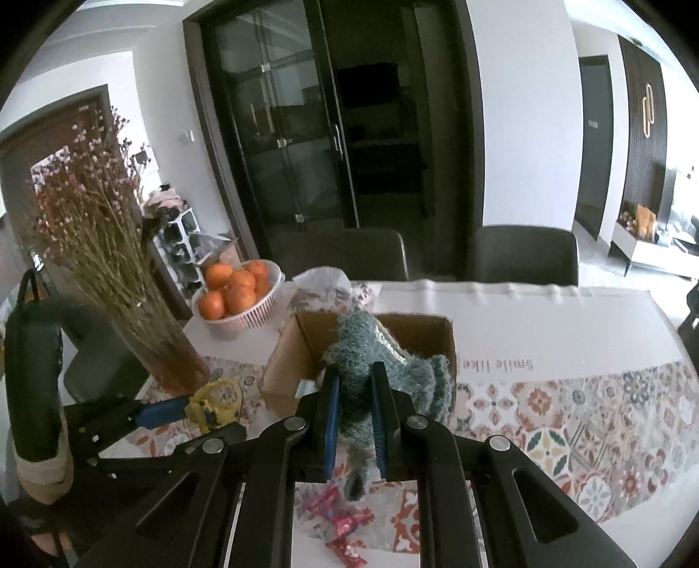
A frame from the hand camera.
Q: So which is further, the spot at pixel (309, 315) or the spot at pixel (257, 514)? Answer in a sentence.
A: The spot at pixel (309, 315) is further.
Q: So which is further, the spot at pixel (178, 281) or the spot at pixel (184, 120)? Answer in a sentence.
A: The spot at pixel (178, 281) is further.
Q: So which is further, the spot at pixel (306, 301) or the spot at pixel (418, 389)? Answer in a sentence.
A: The spot at pixel (306, 301) is further.
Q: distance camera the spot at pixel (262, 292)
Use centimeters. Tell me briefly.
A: 62.8 centimetres or so.
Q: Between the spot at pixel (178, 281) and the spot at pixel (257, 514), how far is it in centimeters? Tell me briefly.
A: approx 225.5 centimetres
